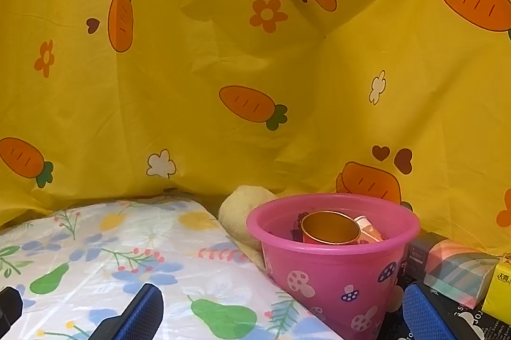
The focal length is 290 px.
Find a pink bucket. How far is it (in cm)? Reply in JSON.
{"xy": [345, 285], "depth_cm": 32.7}
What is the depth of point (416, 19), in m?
0.404
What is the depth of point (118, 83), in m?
0.438
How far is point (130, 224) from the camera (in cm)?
50.4
